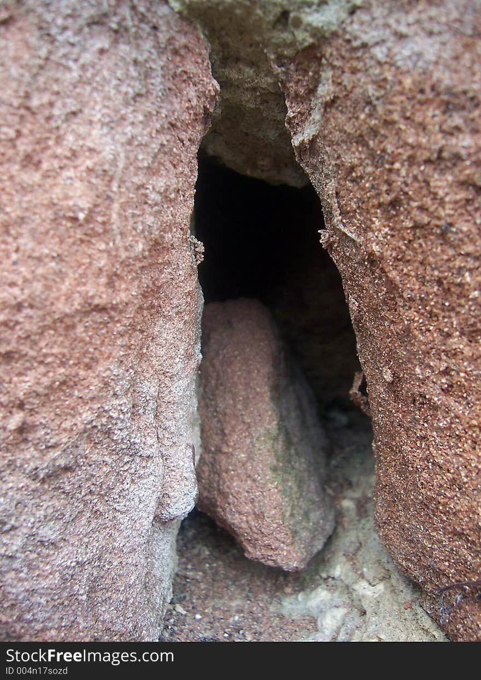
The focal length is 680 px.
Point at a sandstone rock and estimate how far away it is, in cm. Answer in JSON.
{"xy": [259, 439], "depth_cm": 24.3}
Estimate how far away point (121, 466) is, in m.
0.195
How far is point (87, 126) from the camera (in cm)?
17.0
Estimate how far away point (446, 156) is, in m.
0.169
